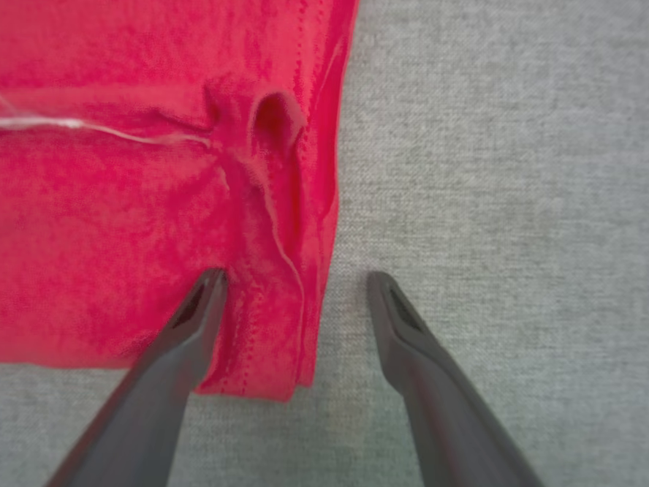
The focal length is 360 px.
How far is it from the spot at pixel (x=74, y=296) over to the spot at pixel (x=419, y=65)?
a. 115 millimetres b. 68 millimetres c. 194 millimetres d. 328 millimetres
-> a
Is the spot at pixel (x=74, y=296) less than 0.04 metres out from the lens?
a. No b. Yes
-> a
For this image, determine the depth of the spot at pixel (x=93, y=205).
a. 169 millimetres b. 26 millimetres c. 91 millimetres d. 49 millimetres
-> c
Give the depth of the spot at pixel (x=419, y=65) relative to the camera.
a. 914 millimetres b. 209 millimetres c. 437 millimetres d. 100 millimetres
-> d
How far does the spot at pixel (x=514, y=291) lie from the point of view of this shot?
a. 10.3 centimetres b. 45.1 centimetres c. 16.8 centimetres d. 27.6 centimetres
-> a
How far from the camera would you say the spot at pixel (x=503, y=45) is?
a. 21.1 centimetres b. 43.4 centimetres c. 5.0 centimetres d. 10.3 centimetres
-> d
